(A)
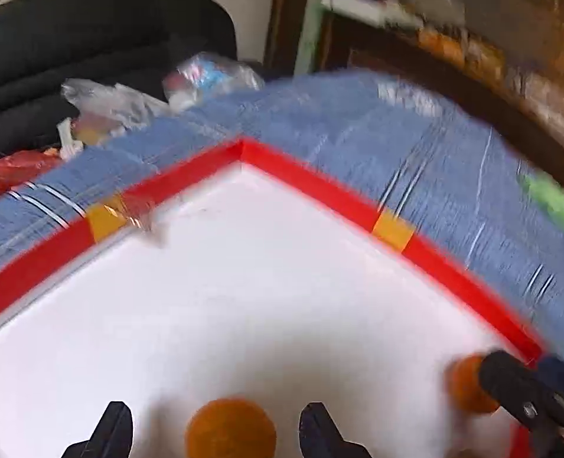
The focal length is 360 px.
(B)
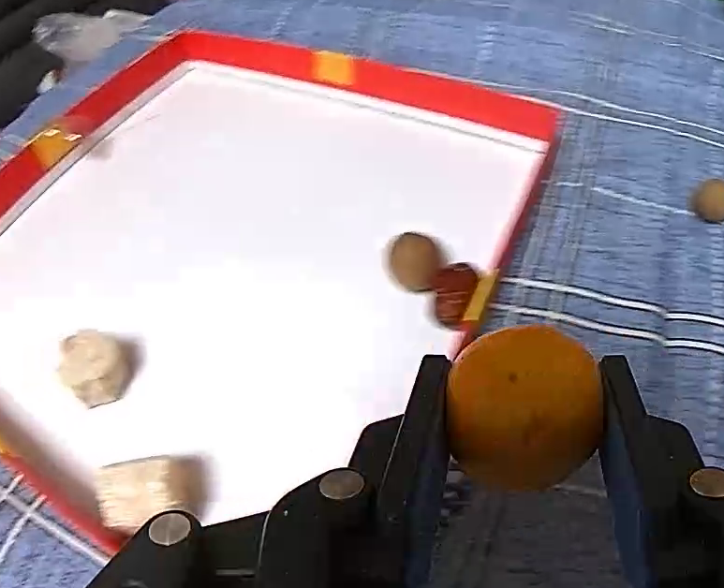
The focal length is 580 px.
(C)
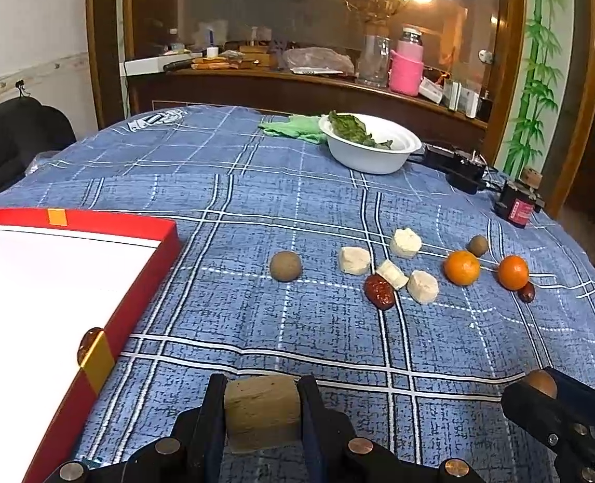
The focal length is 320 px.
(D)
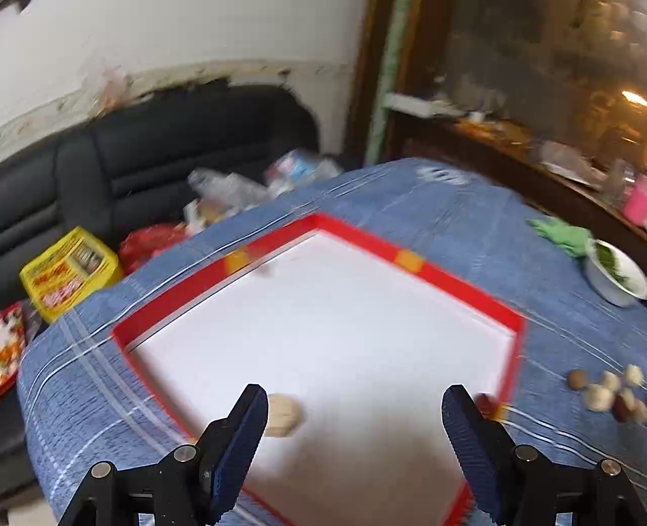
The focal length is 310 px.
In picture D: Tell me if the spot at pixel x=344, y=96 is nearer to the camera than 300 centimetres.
yes
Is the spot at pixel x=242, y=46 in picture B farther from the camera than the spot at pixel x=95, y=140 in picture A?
no
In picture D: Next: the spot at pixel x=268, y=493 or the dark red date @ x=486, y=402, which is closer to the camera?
the spot at pixel x=268, y=493
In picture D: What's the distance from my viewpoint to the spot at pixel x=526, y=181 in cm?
about 76.3 centimetres
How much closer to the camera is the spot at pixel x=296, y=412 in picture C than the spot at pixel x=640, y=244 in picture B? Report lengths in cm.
14.3 centimetres
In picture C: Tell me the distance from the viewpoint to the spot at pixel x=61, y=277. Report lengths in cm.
about 20.4 centimetres
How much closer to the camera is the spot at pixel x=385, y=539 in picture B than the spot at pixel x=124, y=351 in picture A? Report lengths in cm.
6.6 centimetres
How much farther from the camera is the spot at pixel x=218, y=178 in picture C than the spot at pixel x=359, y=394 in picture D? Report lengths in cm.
12.6 centimetres
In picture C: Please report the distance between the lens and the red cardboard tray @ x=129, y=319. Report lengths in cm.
about 17.1 centimetres
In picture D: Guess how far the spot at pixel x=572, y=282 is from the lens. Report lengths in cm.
about 37.5 centimetres
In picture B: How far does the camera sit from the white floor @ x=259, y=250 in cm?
about 25.5 centimetres
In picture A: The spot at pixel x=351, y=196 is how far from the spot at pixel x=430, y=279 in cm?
about 7.5 centimetres
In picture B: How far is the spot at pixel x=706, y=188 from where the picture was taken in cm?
about 23.6 centimetres
